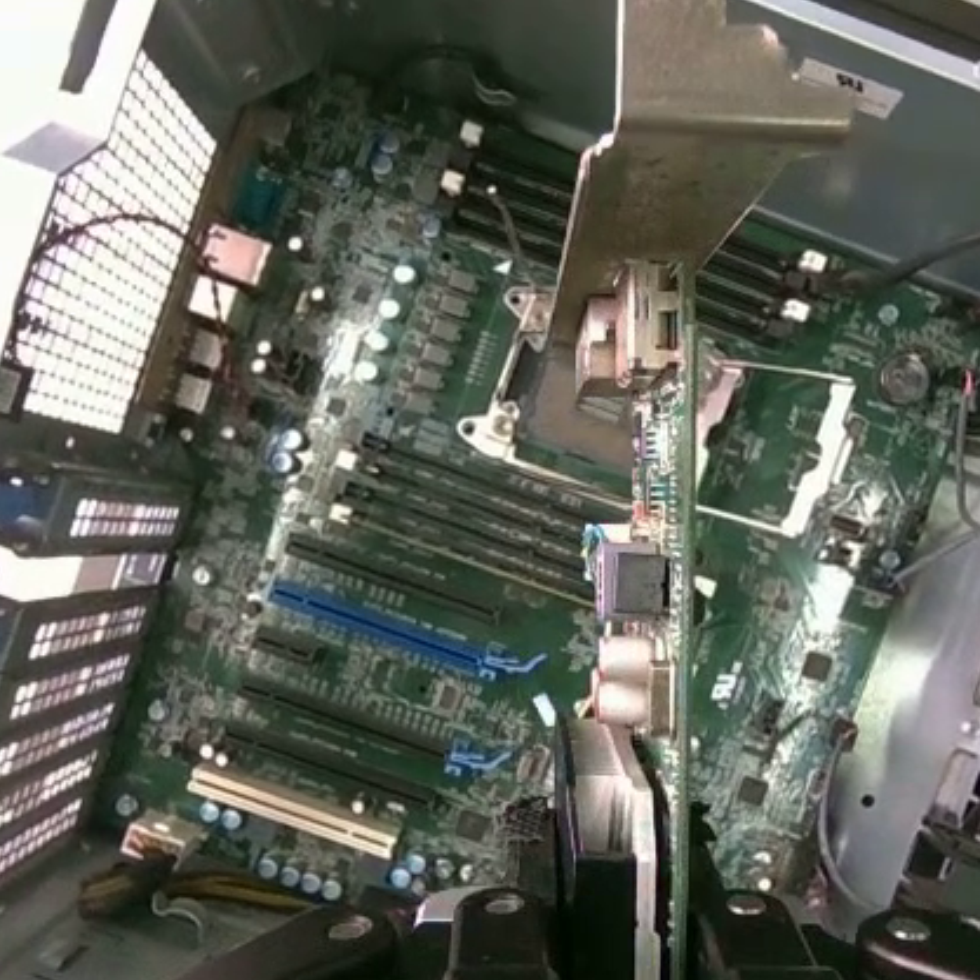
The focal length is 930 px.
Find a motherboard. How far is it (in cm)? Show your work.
Location: (372, 649)
Edges: (187, 443), (870, 661)
Size in pixels = sqrt((870 - 187)^2 + (661 - 443)^2) = 717 px
True size: about 29.4 cm
Distance from the camera = focal length * true size / size in pixels = 930 * 29.4 / 717 = 38.1 cm
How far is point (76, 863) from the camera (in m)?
0.354
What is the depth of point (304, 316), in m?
0.371
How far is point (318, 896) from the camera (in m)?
0.377
